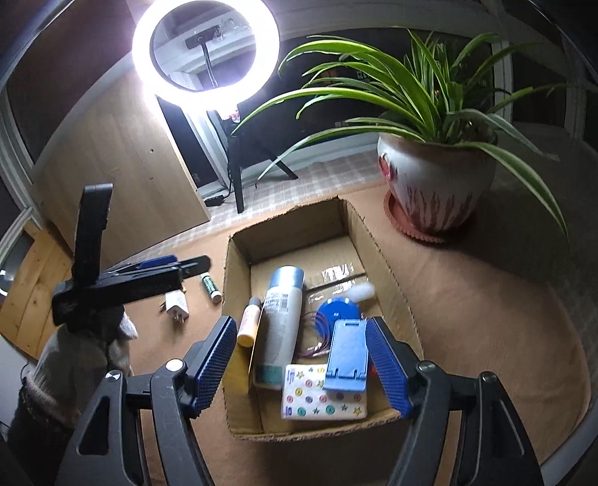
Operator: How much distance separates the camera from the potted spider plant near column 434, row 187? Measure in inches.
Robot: 8.1 inches
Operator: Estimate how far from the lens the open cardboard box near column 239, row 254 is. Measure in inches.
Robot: 12.7 inches
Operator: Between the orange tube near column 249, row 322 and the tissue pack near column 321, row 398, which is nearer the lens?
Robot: the tissue pack
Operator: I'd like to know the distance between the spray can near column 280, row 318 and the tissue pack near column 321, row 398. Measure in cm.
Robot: 9.7 centimetres
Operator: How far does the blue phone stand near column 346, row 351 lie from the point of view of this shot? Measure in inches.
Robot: 7.8 inches
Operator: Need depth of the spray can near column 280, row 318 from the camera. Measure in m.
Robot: 0.241 metres
